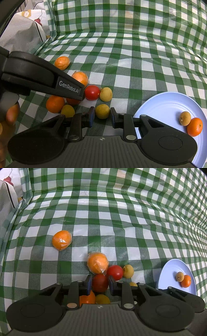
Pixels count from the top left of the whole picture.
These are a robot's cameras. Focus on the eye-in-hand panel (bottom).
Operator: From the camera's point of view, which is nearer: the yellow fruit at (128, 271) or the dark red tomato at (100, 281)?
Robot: the dark red tomato
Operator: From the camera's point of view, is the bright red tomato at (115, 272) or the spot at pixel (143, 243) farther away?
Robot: the spot at pixel (143, 243)
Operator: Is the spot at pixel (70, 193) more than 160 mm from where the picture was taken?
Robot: yes
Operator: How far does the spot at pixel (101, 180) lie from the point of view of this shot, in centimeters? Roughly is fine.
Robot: 26 cm
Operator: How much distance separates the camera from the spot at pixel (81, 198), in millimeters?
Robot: 264 mm
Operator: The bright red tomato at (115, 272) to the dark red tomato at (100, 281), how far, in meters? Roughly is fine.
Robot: 0.03 m
